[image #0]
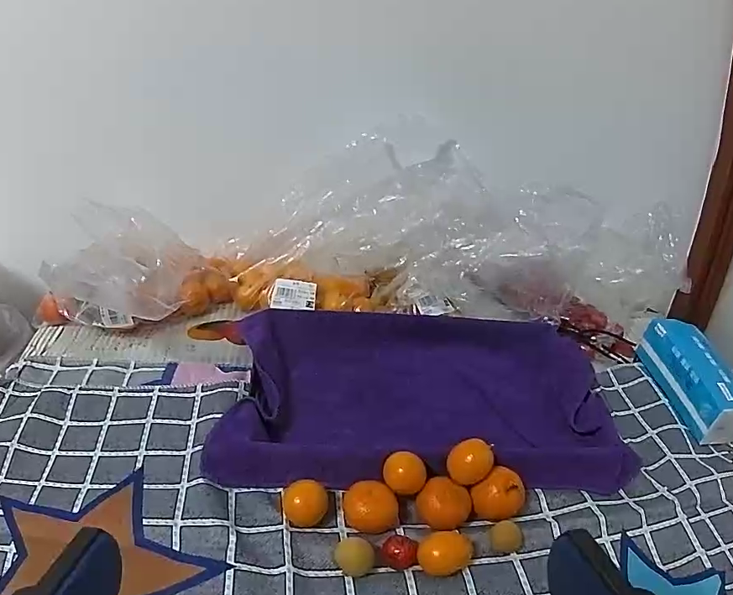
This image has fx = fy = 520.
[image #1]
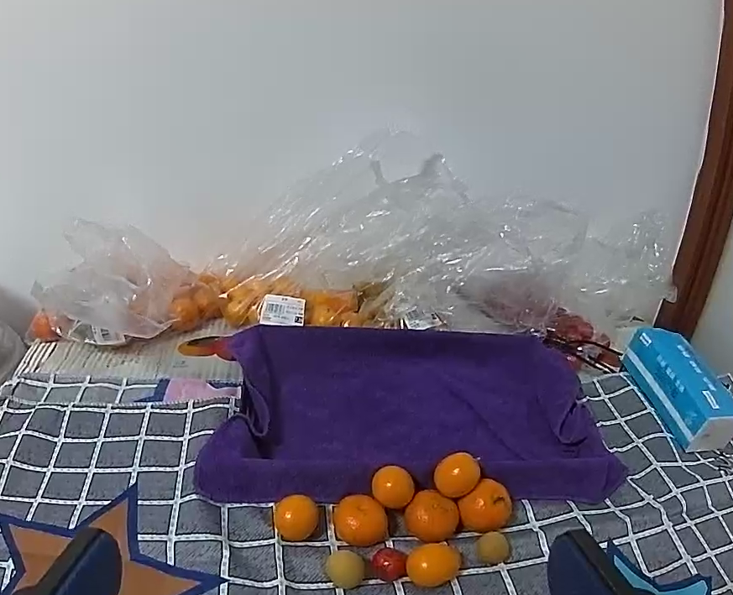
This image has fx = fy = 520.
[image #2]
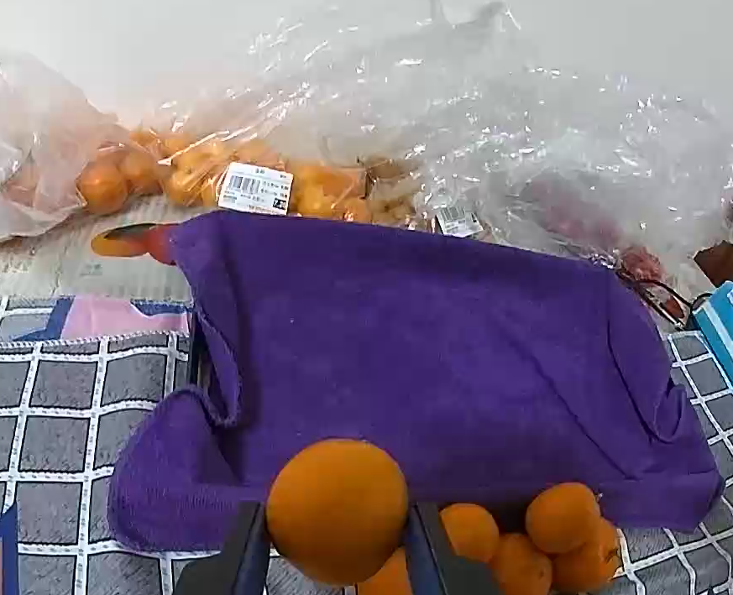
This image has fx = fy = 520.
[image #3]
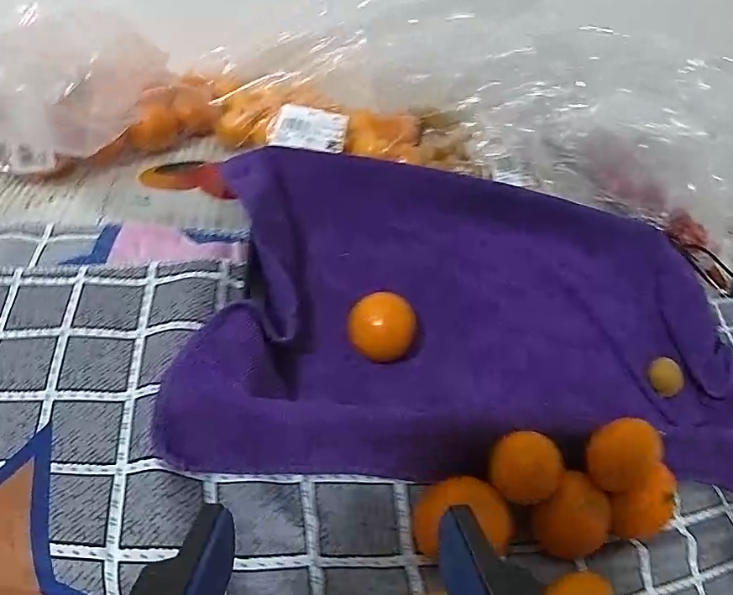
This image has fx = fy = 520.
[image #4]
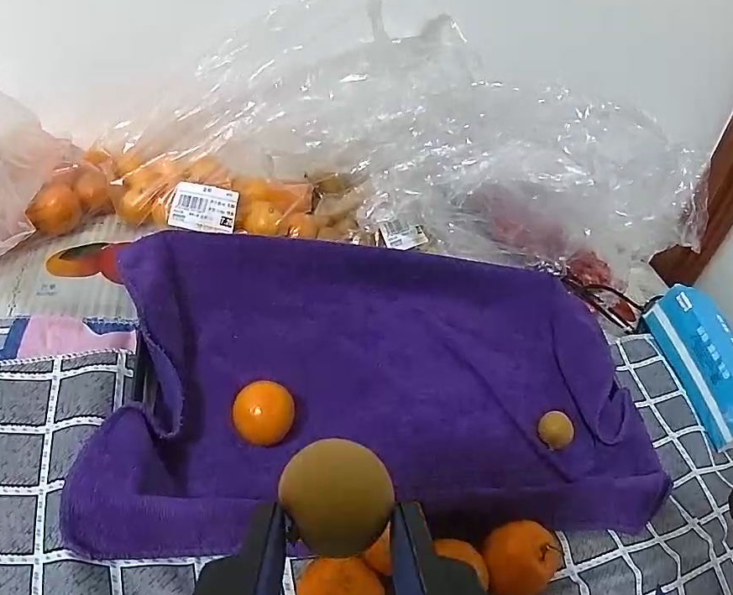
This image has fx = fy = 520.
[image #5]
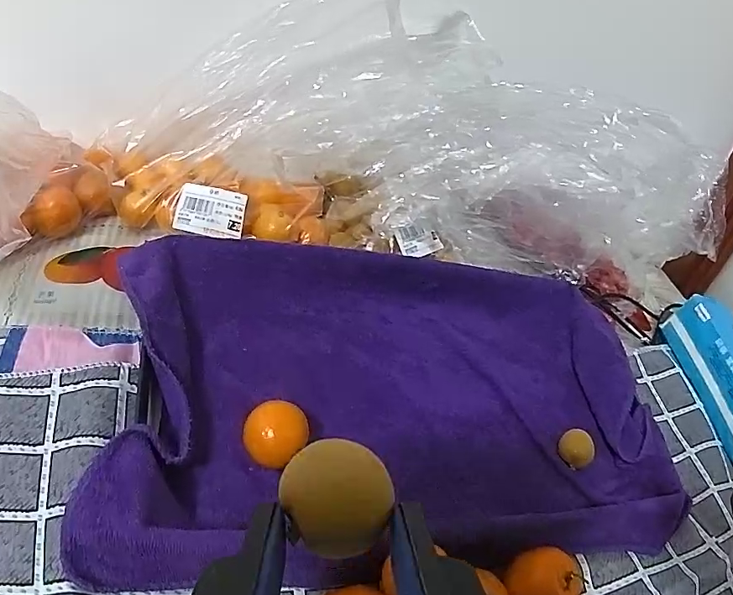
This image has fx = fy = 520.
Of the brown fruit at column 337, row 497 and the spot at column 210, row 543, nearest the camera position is the brown fruit at column 337, row 497.
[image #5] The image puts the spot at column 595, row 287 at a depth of 0.458 m.
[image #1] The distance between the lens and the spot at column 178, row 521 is 0.346 m.
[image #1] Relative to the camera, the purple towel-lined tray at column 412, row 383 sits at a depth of 0.537 m.
